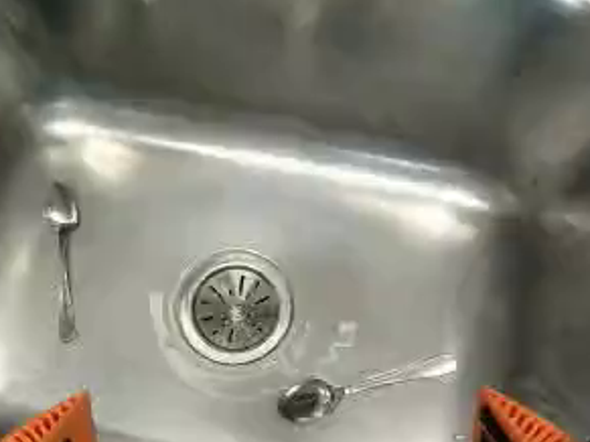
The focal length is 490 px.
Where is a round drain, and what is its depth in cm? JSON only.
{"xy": [236, 303], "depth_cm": 47.9}
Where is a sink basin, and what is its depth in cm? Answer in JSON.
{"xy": [434, 149], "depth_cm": 45.9}
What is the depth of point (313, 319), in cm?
47.4
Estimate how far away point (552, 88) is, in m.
0.364
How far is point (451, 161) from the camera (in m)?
0.463
